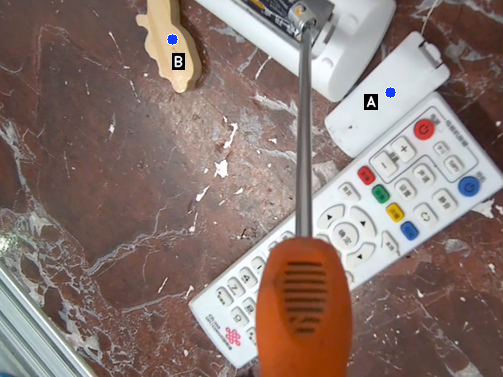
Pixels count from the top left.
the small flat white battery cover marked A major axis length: 62 mm
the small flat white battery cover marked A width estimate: 24 mm
